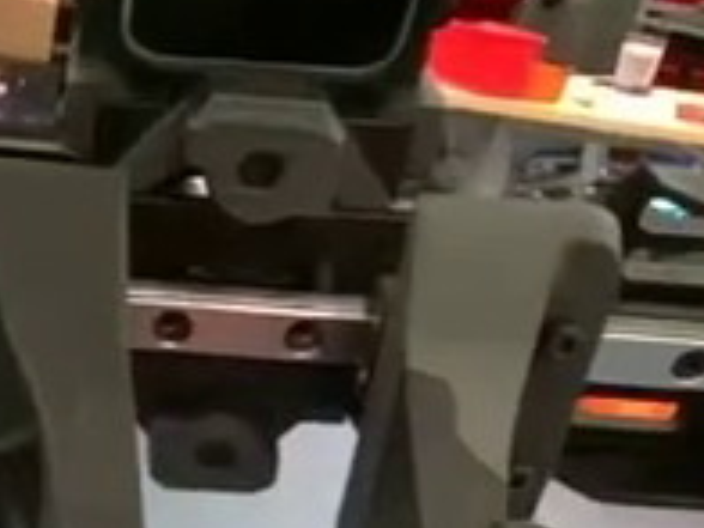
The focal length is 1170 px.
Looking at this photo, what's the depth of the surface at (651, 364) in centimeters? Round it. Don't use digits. twenty centimetres
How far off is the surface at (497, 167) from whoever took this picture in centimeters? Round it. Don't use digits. two hundred eighty-five centimetres
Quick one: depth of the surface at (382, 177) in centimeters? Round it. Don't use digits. nineteen centimetres
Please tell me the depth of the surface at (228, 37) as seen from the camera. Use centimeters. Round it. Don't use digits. eighteen centimetres
